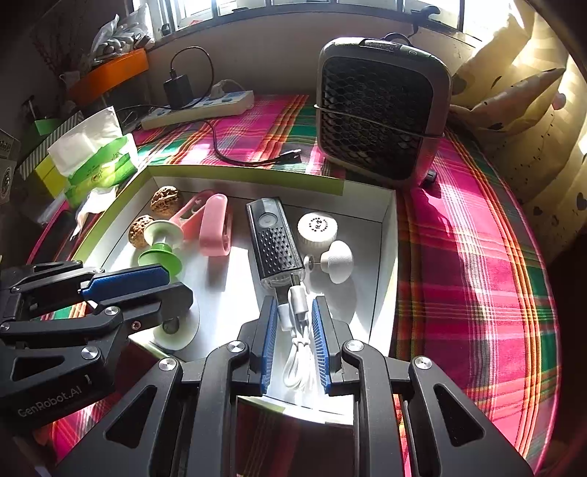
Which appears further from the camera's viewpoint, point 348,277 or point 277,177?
point 277,177

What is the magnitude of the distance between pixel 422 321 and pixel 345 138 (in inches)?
6.24

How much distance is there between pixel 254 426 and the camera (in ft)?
0.314

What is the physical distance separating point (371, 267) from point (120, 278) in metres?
0.162

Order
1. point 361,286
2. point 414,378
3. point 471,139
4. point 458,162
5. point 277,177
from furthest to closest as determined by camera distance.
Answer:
point 471,139, point 458,162, point 277,177, point 361,286, point 414,378

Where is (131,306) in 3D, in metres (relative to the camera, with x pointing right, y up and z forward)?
(-0.075, -0.029, 0.084)

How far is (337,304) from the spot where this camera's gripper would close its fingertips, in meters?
0.028

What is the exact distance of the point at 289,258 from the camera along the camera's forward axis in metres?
0.132

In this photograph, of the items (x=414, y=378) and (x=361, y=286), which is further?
(x=361, y=286)

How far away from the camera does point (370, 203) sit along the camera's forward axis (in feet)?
0.523

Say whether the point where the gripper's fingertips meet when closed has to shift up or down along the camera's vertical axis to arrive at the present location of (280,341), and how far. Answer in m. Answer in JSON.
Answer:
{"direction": "down", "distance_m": 0.019}

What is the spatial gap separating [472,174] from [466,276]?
0.573 ft

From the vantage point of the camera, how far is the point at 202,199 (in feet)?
0.580

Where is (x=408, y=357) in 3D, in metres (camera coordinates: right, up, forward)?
(0.071, -0.068, 0.112)

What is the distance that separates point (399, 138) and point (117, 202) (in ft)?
0.848

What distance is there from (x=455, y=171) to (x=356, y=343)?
0.866ft

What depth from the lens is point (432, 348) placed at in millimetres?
113

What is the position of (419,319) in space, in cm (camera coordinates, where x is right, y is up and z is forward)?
(8.3, -4.8, 12.5)

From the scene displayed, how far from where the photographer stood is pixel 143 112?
1.501ft

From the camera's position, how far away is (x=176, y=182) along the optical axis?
0.662ft

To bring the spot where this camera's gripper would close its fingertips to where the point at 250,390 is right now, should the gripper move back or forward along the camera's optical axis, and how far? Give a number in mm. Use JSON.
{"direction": "back", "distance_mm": 65}

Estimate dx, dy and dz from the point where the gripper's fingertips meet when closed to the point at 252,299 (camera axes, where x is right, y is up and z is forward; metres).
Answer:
(-0.026, 0.002, 0.012)

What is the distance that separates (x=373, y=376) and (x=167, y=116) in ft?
1.628

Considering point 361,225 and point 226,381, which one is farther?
point 361,225

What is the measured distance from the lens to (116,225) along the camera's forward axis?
6.80 inches

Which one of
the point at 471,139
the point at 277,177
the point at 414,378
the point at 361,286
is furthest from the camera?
the point at 471,139

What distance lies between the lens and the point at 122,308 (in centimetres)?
8.0
